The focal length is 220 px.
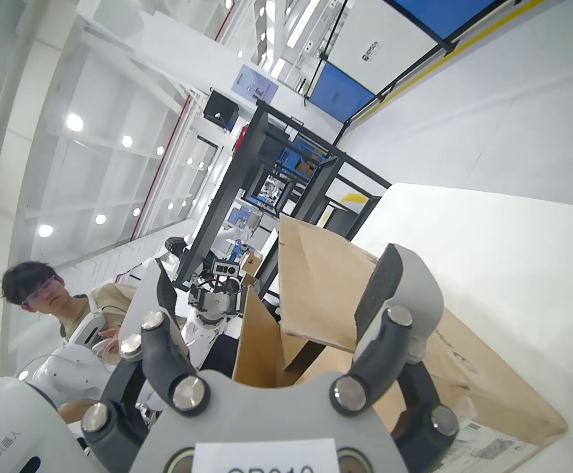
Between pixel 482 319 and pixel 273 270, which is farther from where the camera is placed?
pixel 273 270

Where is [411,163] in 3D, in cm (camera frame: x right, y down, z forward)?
(97.4, -52.5, 158.0)

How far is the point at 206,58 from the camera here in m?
3.36

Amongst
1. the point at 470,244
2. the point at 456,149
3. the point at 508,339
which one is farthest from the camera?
the point at 456,149

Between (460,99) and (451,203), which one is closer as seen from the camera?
(451,203)

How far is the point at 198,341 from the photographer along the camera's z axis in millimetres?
542

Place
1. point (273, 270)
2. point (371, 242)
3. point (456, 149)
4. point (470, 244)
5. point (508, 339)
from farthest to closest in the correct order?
point (456, 149)
point (273, 270)
point (371, 242)
point (470, 244)
point (508, 339)

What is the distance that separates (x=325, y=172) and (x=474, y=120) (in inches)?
41.86

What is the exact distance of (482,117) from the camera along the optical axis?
1112 mm

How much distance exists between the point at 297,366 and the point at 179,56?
15.342 feet

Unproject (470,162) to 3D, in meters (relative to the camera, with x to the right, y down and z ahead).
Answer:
(0.995, -0.379, 1.079)

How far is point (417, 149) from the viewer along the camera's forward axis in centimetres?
158.6

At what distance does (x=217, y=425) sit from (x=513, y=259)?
37.4cm

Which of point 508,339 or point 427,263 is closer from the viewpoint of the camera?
point 508,339

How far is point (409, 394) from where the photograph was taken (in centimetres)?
7.2

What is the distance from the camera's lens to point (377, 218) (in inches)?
24.73

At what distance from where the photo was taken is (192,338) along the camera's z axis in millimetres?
547

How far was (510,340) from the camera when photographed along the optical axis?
222 millimetres

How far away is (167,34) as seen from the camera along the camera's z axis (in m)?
3.25

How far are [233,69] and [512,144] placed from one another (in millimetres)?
3835

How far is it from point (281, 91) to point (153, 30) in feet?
7.57

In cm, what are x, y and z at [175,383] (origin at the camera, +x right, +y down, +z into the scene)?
(-3.1, 4.4, 6.2)
